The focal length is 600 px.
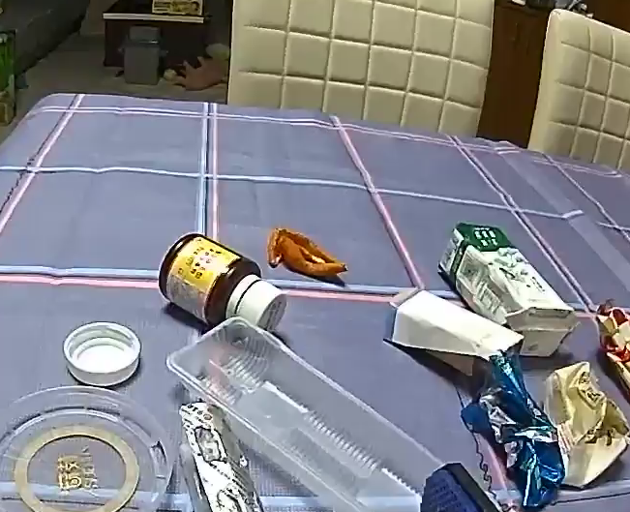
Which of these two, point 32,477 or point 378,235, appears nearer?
point 32,477

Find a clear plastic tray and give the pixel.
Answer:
[299,433]

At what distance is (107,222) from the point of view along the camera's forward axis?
430 mm

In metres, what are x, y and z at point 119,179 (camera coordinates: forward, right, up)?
(0.492, -0.166, 0.068)

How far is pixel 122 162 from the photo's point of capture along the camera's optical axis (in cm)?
52.1

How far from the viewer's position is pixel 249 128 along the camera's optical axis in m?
0.646

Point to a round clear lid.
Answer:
(76, 466)

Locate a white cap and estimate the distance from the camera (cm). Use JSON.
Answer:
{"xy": [101, 352], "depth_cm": 30.3}

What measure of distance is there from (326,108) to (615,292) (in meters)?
0.518

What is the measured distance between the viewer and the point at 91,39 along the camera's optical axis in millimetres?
4025

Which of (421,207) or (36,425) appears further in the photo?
(421,207)

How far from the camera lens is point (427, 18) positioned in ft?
2.766

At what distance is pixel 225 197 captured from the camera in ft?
1.615

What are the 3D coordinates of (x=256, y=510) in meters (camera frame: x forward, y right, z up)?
(0.220, -0.020, -0.100)

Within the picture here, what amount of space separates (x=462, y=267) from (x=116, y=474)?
276mm

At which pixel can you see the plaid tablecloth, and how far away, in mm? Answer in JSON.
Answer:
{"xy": [86, 191], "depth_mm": 467}

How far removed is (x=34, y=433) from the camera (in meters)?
0.252

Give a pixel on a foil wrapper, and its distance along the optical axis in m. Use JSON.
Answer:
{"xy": [226, 491], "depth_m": 0.219}

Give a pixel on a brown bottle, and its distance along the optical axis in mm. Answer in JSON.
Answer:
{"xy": [217, 283], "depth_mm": 325}

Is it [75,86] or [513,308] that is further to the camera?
[75,86]

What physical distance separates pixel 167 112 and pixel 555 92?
62.3 centimetres

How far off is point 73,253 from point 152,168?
0.505 feet

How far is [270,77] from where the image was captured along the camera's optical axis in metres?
0.831
